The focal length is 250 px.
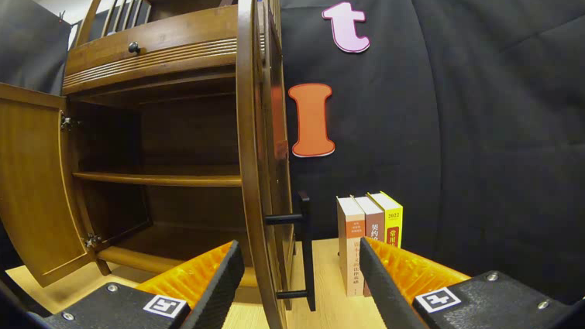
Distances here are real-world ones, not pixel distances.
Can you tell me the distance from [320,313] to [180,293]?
0.38 metres

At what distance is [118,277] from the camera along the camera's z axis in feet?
1.37

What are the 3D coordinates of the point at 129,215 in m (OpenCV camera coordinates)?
(-0.445, 0.179, 0.564)

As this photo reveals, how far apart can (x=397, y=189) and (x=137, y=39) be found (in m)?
0.80

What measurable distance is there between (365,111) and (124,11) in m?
0.85

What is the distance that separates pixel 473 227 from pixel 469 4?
2.481ft

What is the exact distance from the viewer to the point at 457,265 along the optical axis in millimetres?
613

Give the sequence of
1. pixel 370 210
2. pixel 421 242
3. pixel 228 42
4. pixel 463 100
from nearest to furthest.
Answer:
1. pixel 228 42
2. pixel 370 210
3. pixel 463 100
4. pixel 421 242

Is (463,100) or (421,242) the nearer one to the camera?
(463,100)

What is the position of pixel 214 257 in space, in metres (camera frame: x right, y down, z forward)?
(-0.045, 0.063, 0.132)

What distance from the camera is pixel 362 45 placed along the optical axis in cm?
68.3

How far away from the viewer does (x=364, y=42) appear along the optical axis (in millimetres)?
681

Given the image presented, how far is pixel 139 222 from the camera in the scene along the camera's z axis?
612mm

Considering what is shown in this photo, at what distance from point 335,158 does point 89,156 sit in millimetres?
668

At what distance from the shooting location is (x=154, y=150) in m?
0.64

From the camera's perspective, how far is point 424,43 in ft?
2.17

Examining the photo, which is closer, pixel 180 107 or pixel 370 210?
pixel 370 210

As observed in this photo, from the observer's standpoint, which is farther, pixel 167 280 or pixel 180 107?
pixel 180 107

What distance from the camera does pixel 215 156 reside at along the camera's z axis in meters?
0.63

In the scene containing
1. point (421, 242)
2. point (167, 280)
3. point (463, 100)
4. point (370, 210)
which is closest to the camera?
point (167, 280)

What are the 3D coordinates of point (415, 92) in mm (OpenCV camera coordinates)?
(396, -248, 688)

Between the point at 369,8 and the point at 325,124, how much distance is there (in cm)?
50.6

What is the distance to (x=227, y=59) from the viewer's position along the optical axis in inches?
11.78
